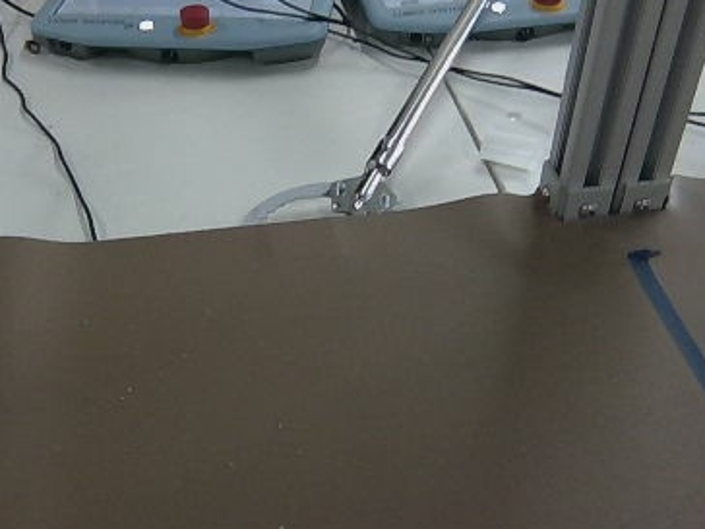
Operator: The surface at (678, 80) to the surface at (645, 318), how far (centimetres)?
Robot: approx. 12.5 centimeters
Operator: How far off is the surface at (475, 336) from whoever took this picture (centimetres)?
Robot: approx. 47.0 centimeters
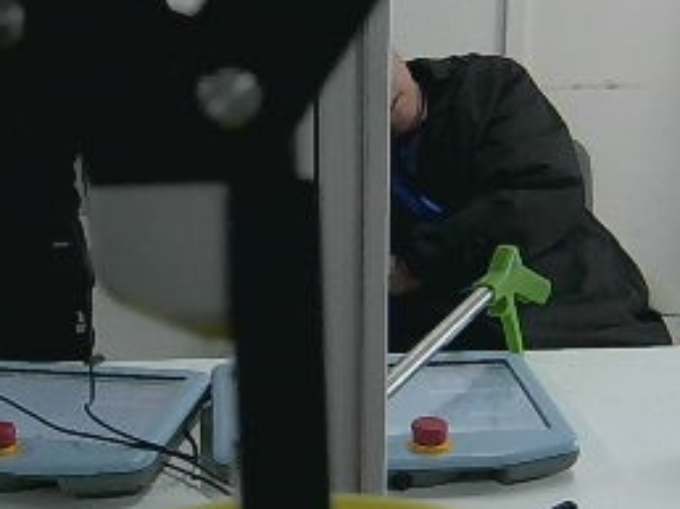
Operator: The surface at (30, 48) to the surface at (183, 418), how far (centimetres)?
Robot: approx. 94.6 centimeters
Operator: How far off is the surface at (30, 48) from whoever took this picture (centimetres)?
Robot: approx. 13.1 centimeters
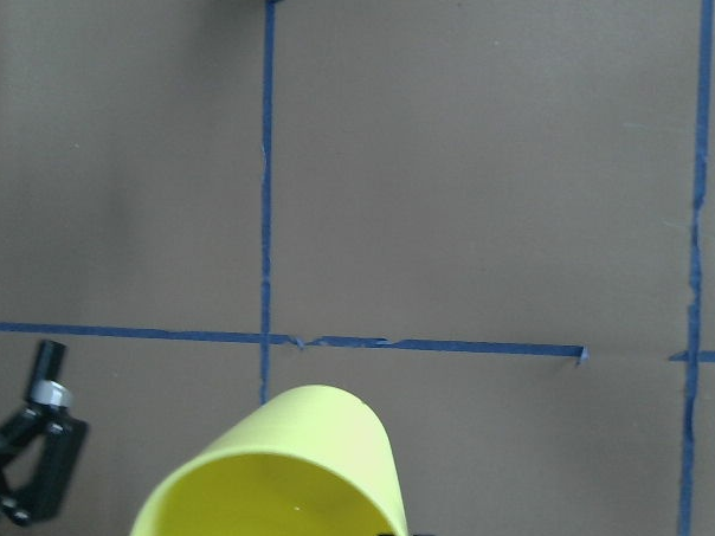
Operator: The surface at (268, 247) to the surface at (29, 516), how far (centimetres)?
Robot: approx. 29.9 centimeters
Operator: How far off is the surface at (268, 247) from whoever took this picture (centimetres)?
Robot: approx. 55.2 centimeters
